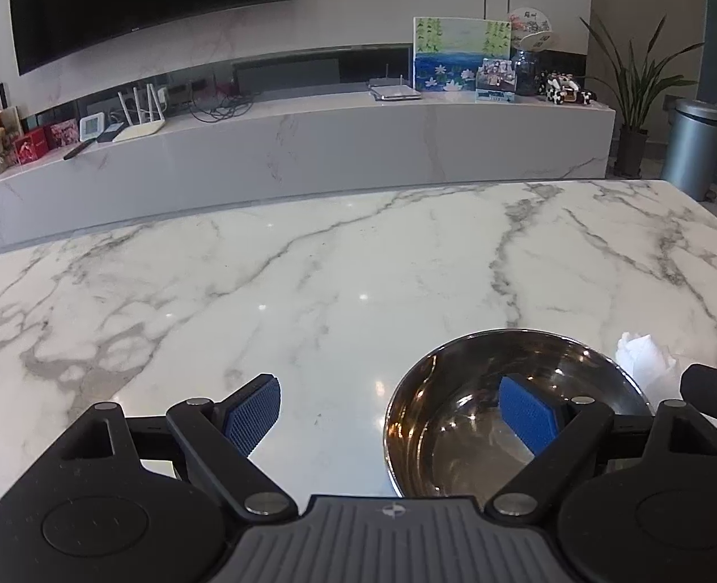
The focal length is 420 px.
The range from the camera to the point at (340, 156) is 1391 mm.
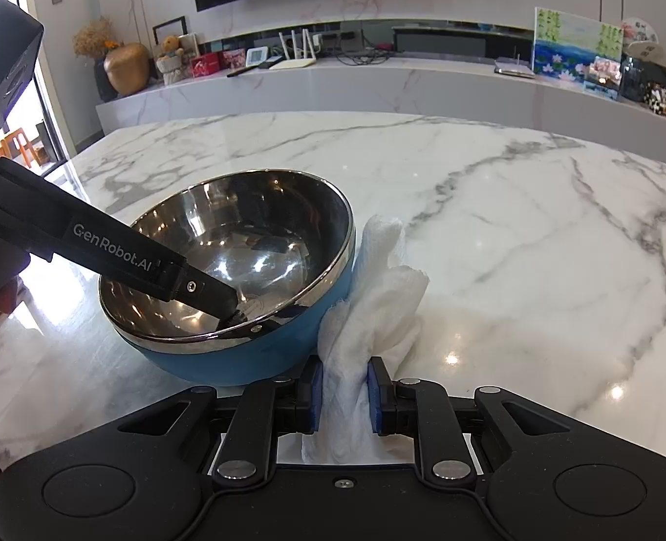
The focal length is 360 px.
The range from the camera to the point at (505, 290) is 216 mm.
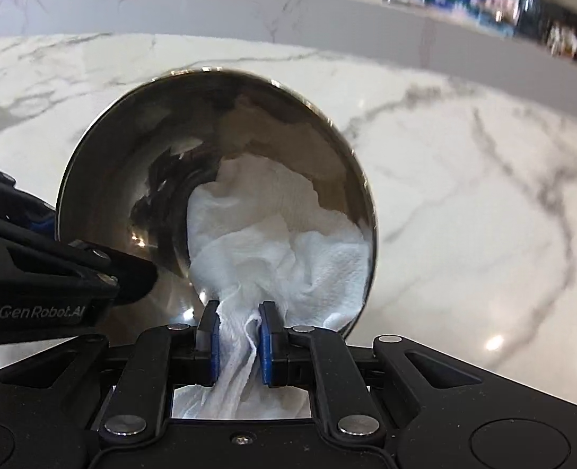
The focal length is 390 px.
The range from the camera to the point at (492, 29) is 1147 mm.
